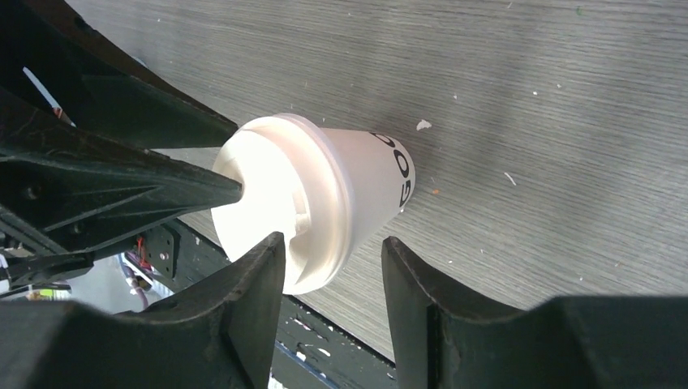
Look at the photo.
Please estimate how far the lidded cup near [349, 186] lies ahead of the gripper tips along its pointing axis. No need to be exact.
0.02m
